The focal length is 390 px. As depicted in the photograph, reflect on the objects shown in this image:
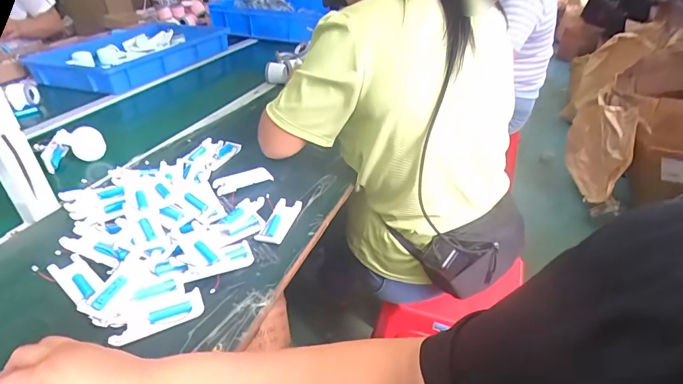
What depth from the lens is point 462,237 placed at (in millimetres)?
707

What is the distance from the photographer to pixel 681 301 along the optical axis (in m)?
0.212

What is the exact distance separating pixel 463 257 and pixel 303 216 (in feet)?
1.020

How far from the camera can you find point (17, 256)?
548mm

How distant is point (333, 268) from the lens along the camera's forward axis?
141.1cm

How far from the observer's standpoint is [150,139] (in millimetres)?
1238

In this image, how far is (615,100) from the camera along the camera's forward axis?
153.6 cm

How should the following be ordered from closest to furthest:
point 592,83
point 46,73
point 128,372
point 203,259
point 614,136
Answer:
point 128,372 < point 203,259 < point 46,73 < point 614,136 < point 592,83

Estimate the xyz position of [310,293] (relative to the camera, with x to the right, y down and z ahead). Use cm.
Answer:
(-11.5, 37.3, 143.6)

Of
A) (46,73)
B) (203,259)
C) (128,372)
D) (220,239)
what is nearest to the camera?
(128,372)

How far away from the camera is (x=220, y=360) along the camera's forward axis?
38.7 centimetres

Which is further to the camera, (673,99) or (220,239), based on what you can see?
(673,99)

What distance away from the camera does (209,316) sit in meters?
0.476

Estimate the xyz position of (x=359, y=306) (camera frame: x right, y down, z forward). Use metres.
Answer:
(0.062, 0.399, 1.363)

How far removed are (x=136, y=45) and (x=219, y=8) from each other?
0.432m

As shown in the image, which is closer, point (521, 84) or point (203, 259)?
point (203, 259)

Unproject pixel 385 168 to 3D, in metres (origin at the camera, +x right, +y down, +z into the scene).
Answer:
(0.075, -0.041, 0.667)

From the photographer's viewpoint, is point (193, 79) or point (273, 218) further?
point (193, 79)

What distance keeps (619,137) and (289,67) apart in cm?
131.1

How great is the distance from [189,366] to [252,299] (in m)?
0.132

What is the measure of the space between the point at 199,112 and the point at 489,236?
1.129m

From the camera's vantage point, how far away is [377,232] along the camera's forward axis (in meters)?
0.763

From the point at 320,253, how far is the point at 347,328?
26.6 centimetres
